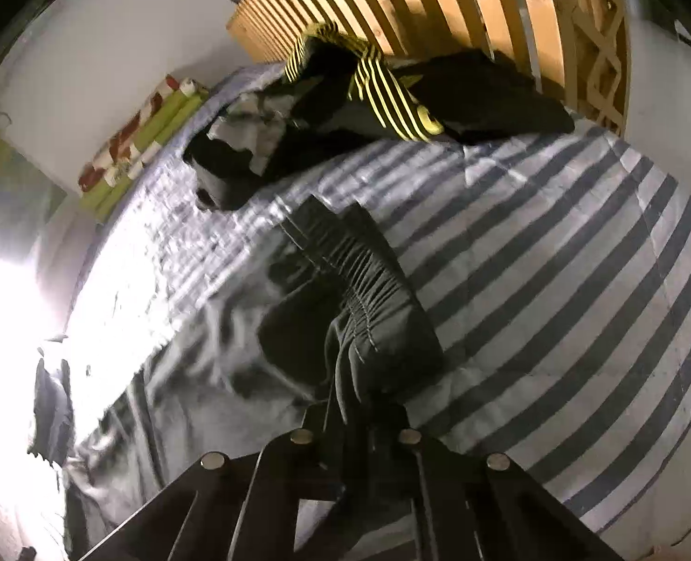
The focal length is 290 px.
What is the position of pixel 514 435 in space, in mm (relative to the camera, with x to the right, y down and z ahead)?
(67, 61, 87)

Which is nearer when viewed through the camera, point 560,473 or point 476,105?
point 560,473

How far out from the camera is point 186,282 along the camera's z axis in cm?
27.3

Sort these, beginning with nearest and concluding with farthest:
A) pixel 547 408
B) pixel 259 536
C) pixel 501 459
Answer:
pixel 259 536, pixel 501 459, pixel 547 408

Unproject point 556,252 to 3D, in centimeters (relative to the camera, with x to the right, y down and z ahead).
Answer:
(10.1, -1.5, 11.0)

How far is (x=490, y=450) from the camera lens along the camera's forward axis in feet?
0.29

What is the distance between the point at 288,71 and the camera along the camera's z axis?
10.72 inches

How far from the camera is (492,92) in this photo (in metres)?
0.15

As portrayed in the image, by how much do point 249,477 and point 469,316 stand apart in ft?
0.36

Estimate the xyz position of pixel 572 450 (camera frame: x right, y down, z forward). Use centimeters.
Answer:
(9.0, 6.6, 7.0)

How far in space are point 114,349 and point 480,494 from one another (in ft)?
1.67

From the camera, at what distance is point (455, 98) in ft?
0.55

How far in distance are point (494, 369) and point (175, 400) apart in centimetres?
21.7

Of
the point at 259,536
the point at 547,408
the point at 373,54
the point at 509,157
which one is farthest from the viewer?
the point at 373,54

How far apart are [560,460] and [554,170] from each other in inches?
5.97

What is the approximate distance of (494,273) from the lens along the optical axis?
0.12 meters

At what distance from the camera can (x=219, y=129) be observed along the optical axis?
9.34 inches

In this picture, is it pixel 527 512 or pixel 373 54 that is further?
pixel 373 54

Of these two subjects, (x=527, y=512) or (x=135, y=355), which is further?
(x=135, y=355)

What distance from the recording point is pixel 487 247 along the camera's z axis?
12.9 centimetres

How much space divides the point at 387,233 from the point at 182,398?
18.9 centimetres

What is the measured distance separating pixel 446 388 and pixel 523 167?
13.4 cm

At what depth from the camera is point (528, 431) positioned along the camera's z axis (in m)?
0.08
